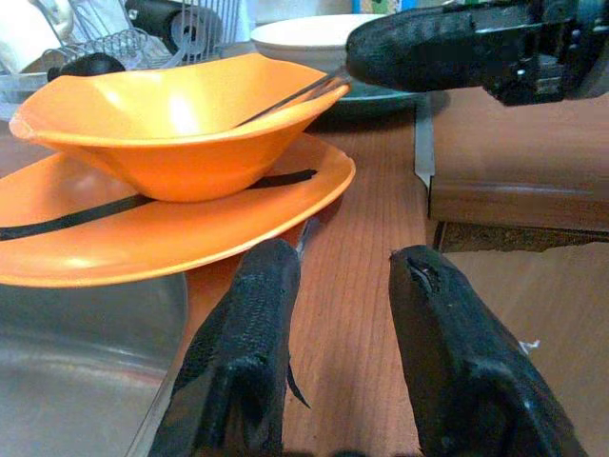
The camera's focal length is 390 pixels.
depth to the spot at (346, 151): 277 mm
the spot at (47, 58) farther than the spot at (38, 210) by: 218 mm
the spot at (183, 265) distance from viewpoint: 153 mm
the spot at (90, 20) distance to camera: 617 mm
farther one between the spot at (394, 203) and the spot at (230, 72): The spot at (230, 72)
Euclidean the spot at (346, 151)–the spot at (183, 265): 162 mm
